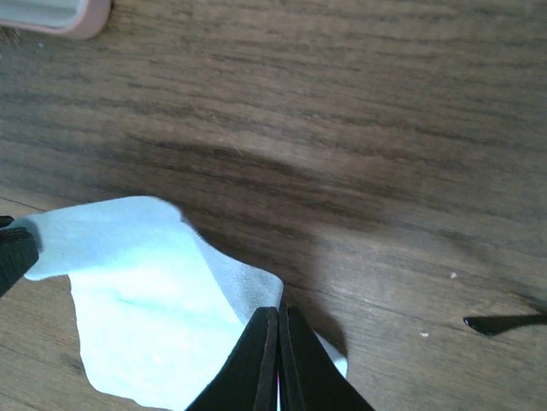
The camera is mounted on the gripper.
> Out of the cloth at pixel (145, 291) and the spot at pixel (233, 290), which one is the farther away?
cloth at pixel (145, 291)
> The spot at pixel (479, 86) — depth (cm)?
10.5
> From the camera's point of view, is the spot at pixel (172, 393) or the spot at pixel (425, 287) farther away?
spot at pixel (172, 393)
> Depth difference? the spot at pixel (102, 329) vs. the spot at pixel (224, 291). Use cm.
4.0
